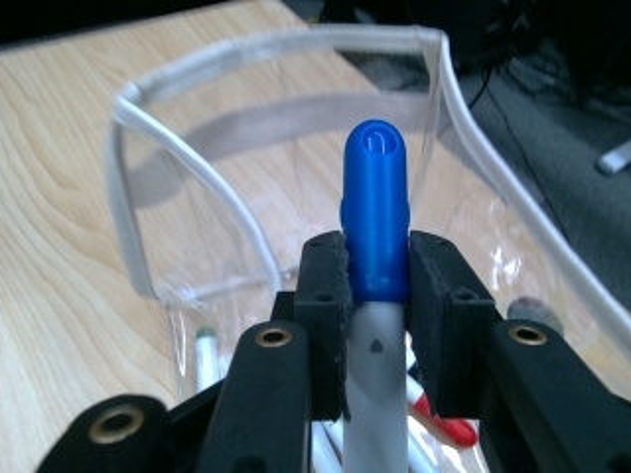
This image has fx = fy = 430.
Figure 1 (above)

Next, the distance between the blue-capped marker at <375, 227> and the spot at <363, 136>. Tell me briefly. My estimate is 3.8 cm.
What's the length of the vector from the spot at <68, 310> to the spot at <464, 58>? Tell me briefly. It's about 163.8 cm.
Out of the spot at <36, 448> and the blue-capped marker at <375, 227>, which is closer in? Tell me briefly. It looks like the blue-capped marker at <375, 227> is nearer.
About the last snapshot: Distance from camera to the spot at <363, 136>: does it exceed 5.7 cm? yep
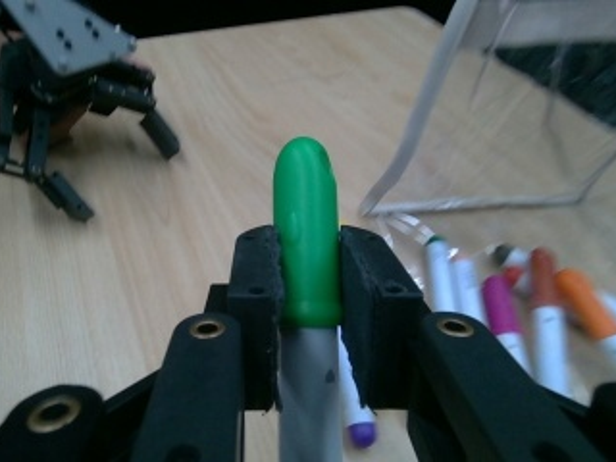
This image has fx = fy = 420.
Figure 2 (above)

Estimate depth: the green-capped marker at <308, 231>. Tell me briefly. Somewhere near 10.7 cm.
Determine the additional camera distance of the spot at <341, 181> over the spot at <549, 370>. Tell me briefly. Close to 10.9 cm.
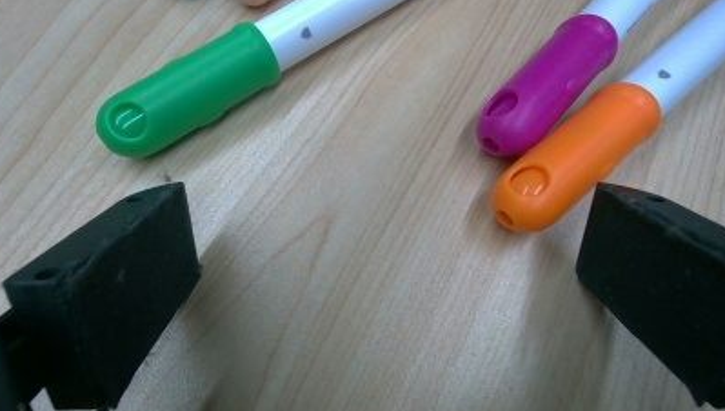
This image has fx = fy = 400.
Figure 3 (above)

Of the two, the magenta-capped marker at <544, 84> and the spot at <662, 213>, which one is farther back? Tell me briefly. The magenta-capped marker at <544, 84>, it's more distant.
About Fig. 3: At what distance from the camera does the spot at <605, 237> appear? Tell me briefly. Looks like 7.7 cm.
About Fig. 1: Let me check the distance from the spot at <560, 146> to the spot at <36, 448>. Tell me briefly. Roughly 167.2 cm.
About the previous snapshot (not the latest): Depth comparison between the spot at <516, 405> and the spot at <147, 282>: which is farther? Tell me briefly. The spot at <147, 282> is deeper.
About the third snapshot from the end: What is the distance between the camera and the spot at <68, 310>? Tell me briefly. Maybe 32.6 cm.
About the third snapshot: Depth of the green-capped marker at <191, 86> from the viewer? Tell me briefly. It's roughly 9.8 cm from the lens.
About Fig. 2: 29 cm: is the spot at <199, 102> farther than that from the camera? yep
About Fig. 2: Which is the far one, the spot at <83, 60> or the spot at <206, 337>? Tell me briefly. The spot at <83, 60> is further.
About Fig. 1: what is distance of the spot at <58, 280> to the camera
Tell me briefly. 33.8 cm, roughly.
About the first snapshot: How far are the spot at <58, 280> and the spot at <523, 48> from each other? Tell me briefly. That's roughly 190.2 cm.
